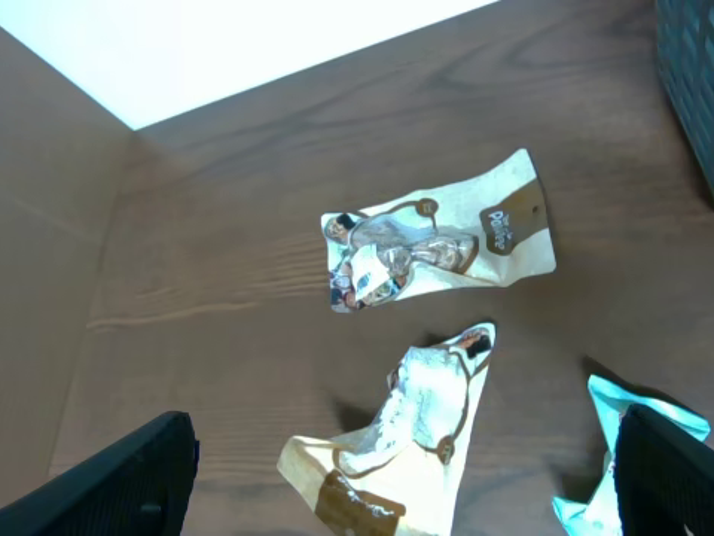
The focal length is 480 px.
From the viewpoint of this photo, the beige packet at (x=415, y=456) is 15.1 inches away.
The spot at (x=573, y=200) has a depth from the camera of 17.6 inches.
Of the two, the spot at (x=101, y=350) and the spot at (x=606, y=88), the farther is the spot at (x=101, y=350).
Of the spot at (x=52, y=212) and the spot at (x=560, y=233), the camera is closer to the spot at (x=560, y=233).
